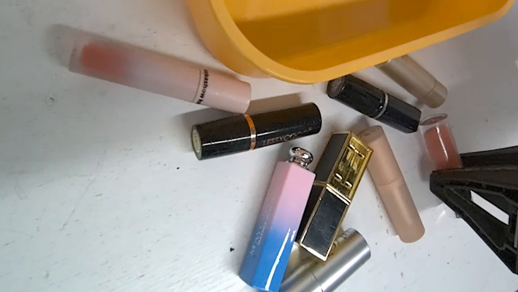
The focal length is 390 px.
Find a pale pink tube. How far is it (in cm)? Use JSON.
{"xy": [384, 171], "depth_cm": 27.1}
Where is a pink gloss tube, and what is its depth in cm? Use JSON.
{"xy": [121, 63], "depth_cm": 19.1}
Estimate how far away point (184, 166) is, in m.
0.22
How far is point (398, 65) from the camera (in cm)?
28.7
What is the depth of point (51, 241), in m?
0.18
